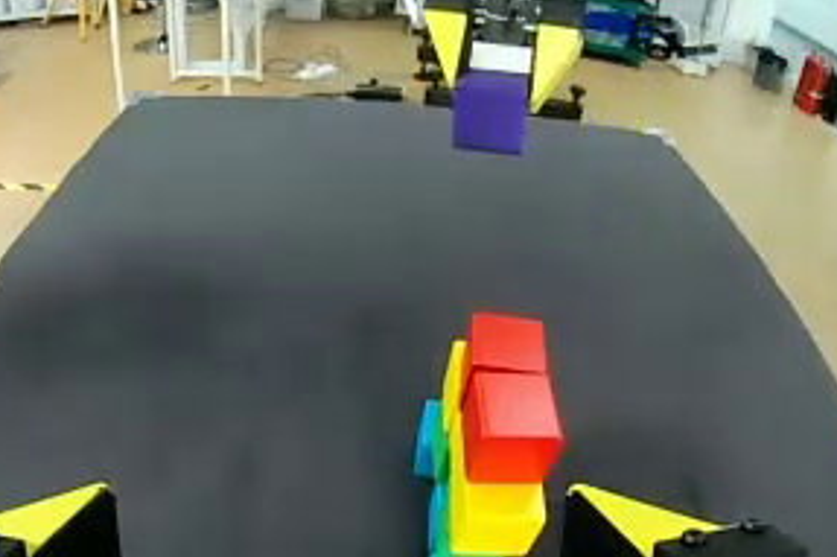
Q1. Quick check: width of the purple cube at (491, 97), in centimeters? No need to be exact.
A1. 3

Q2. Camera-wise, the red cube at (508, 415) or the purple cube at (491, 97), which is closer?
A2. red cube

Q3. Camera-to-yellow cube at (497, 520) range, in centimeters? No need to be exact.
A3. 21

